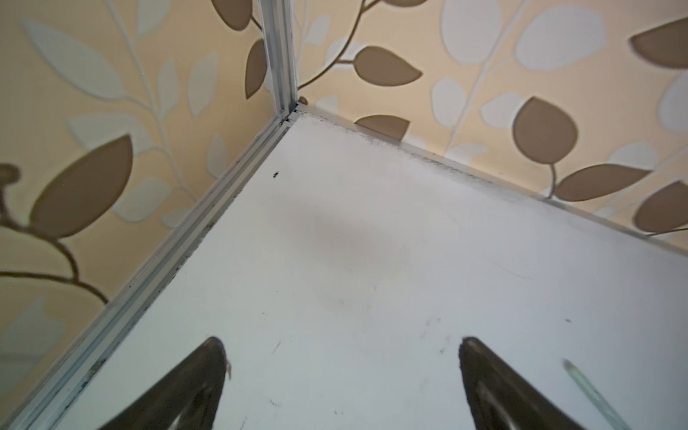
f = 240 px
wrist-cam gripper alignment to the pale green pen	0.28 metres to the right, 0.20 metres down
